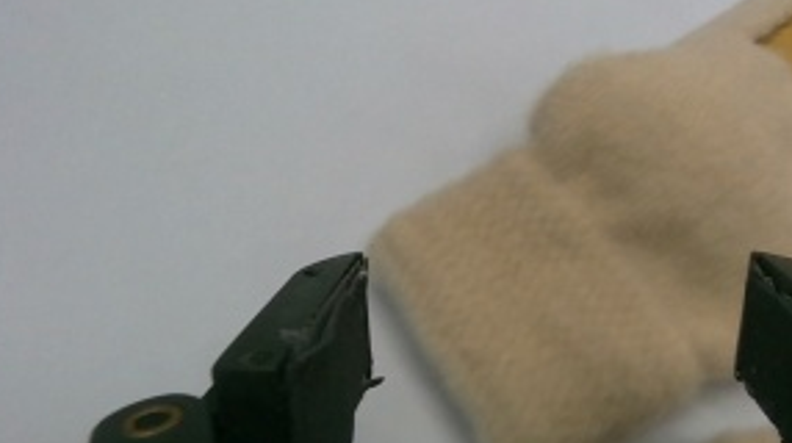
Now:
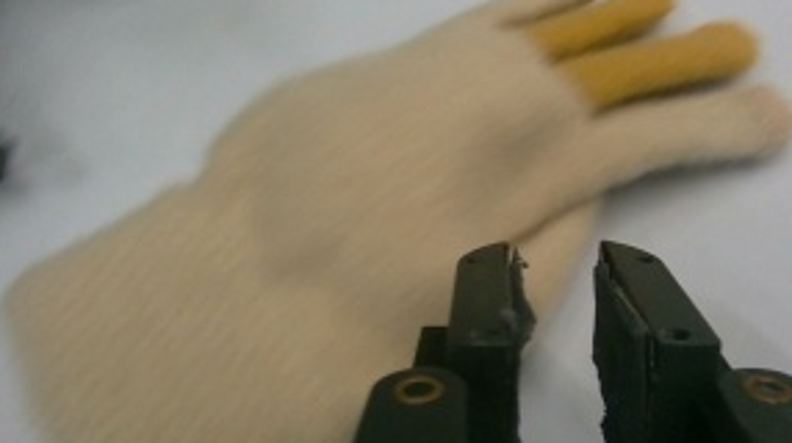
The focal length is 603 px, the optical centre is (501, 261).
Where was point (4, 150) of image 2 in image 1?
moved
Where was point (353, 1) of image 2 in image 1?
out of view
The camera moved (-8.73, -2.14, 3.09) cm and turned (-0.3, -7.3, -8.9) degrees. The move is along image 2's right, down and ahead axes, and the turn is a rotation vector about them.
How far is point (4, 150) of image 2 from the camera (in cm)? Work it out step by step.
Same point in image 1: it moved, so can't triangulate
Estimated depth: about 15.4 cm
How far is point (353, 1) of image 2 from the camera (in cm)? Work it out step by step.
Same point in image 1: out of view, so can't triangulate
Estimated depth: about 19.9 cm
